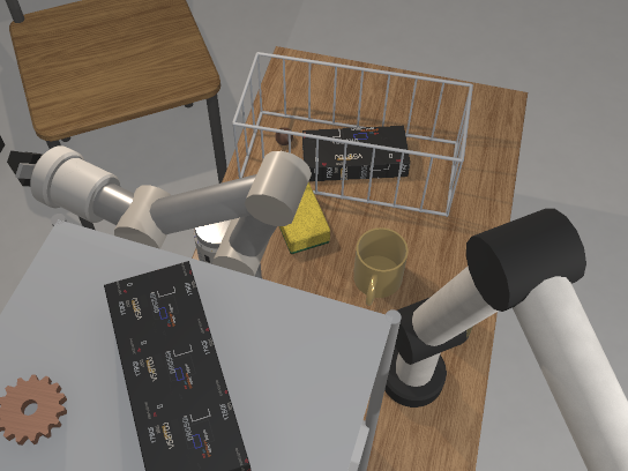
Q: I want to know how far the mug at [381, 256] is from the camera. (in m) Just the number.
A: 1.30
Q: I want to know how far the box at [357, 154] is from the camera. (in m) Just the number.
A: 1.37
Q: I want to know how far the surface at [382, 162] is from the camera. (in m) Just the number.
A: 1.36
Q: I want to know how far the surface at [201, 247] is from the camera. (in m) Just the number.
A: 1.21
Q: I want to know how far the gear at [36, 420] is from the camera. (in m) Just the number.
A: 0.59
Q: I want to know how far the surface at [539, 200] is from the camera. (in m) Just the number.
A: 2.21
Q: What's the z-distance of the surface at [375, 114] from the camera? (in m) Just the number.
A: 1.47
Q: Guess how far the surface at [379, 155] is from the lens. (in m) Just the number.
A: 1.36
